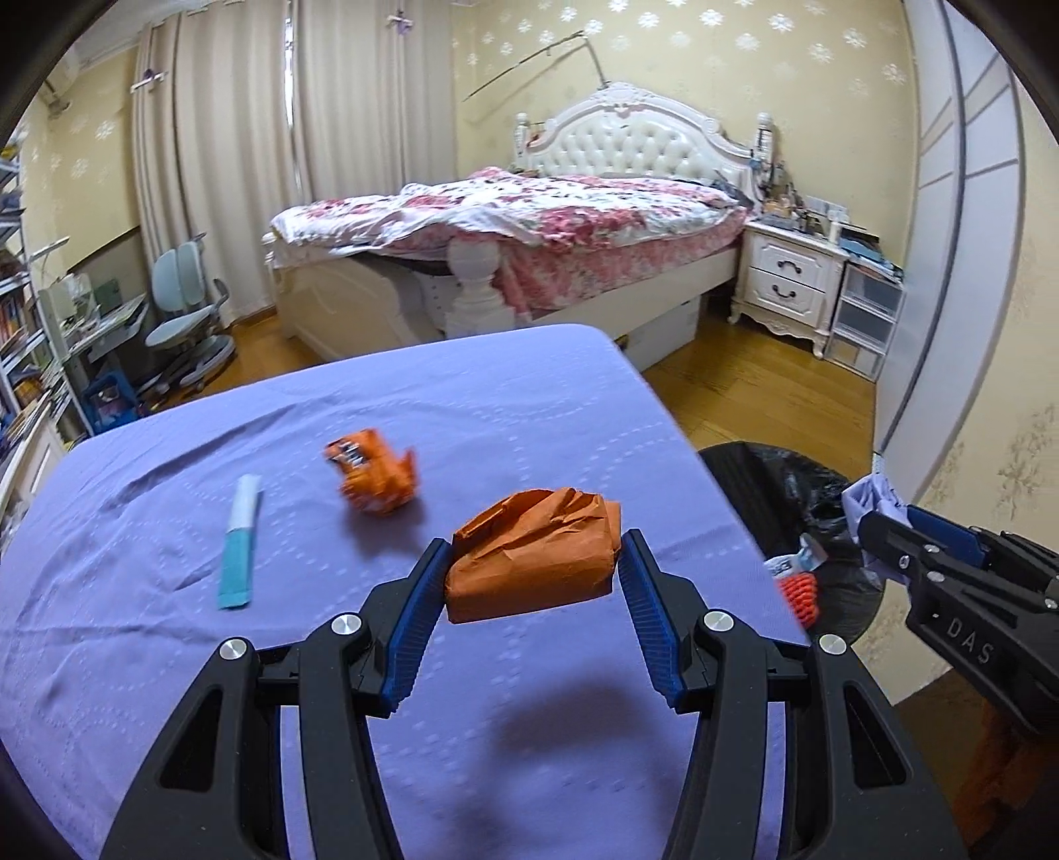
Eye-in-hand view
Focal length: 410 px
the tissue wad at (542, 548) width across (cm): 4.7
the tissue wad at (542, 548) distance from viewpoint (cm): 10.8
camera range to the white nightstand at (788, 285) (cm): 157.1
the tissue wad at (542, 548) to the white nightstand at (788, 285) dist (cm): 207.6
